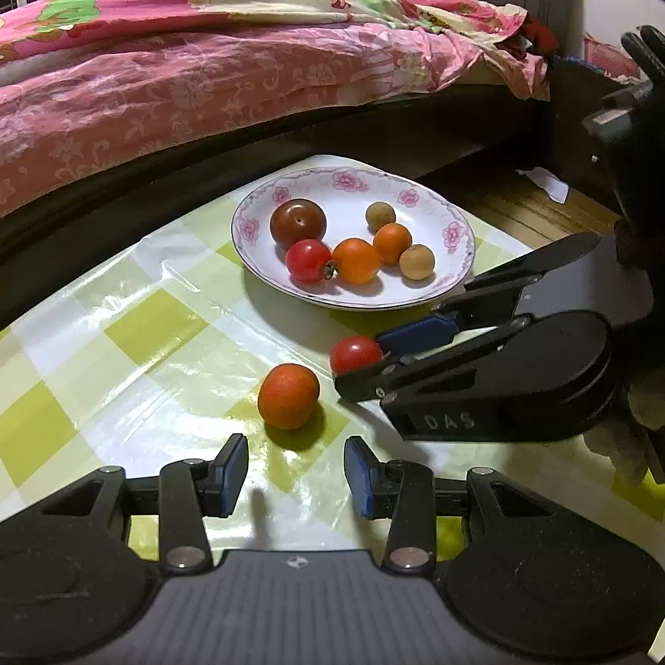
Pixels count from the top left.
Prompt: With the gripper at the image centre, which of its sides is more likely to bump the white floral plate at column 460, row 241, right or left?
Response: Right.

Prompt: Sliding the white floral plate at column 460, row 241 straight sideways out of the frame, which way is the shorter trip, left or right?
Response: Right.

